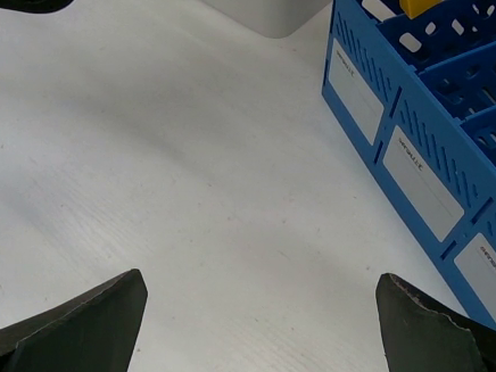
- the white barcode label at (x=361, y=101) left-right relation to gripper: right
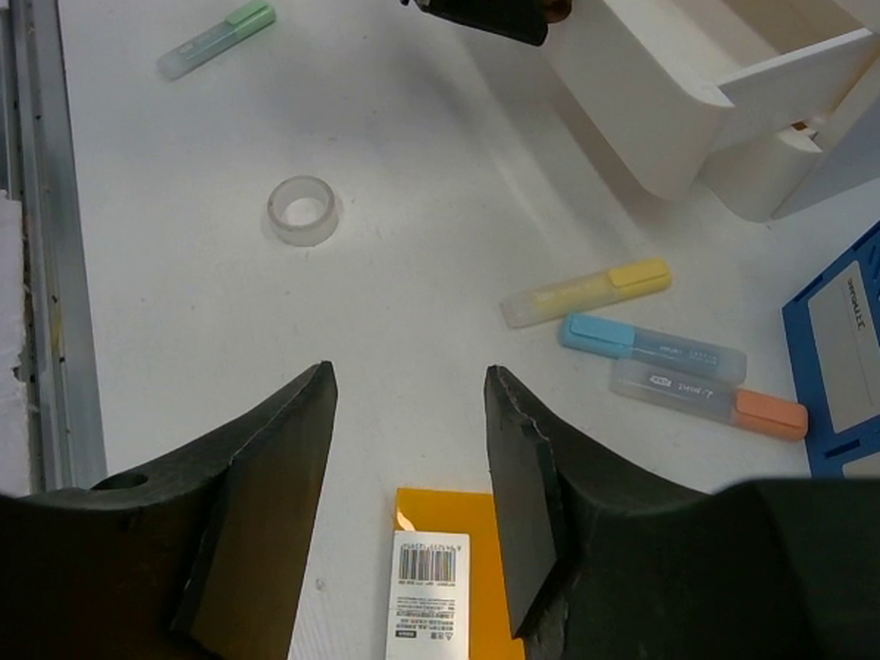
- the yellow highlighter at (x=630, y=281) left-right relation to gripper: right
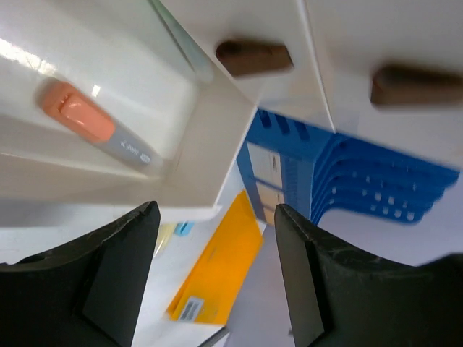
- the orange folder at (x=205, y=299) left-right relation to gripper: left
